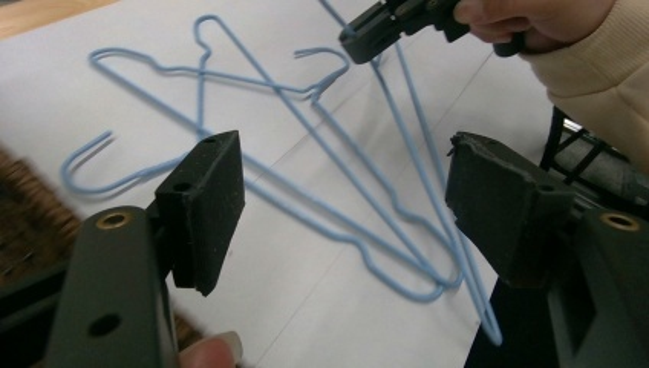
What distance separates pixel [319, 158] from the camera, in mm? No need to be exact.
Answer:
302 mm.
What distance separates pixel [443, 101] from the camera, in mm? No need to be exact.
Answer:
376 mm.
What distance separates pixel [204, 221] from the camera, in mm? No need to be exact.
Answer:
79 mm.
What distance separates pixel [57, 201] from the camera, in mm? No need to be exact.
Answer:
121 mm.
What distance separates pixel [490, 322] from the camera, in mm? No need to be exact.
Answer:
236 mm.
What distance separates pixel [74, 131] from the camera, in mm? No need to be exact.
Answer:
278 mm.
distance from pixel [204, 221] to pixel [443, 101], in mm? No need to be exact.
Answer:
354 mm.
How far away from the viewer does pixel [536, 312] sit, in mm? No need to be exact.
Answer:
248 mm.
